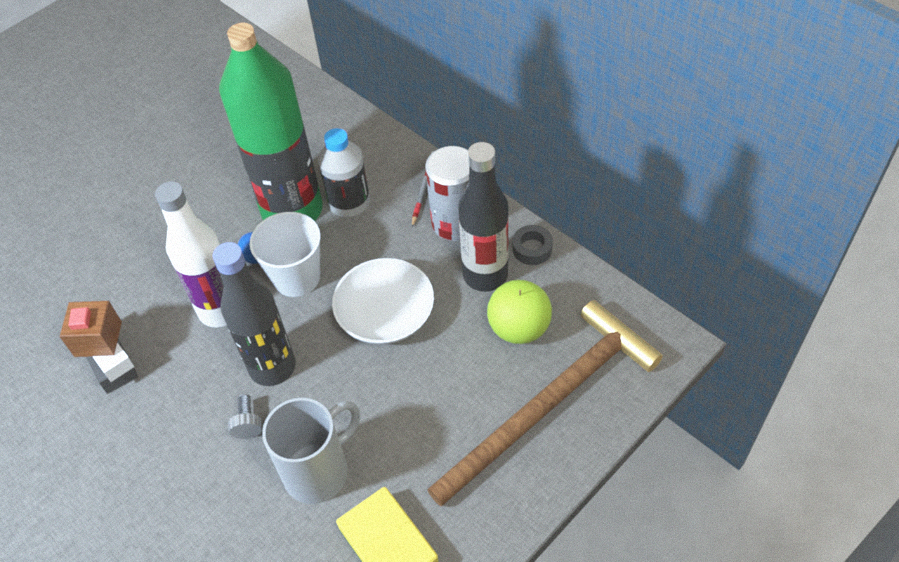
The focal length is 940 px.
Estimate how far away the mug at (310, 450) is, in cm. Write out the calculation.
Physical span ≈ 8.3 cm
Opposite edges: (266, 448), (342, 453)
Apparent span = √((342 − 266)² + (453 − 448)²) = 76 px
Distance = focal length × physical span ÷ apparent span = 940 × 8.3 ÷ 76 = 102.7 cm
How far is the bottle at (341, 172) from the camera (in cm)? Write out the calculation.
Physical span ≈ 5.7 cm
Opposite edges: (321, 176), (364, 168)
Apparent span = √((364 − 321)² + (176 − 168)²) = 44 px
Distance = focal length × physical span ÷ apparent span = 940 × 5.7 ÷ 44 = 121.8 cm
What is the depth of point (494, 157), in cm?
105.4
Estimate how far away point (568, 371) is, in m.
1.122
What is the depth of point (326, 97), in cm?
144.9
